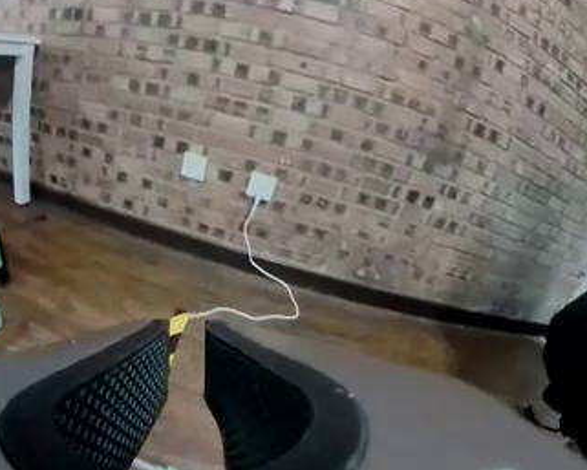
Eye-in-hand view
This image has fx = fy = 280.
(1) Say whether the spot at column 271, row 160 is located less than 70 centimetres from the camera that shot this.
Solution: no
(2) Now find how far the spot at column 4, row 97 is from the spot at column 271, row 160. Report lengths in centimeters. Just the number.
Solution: 122.6
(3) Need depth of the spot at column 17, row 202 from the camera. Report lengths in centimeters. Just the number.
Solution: 81.0
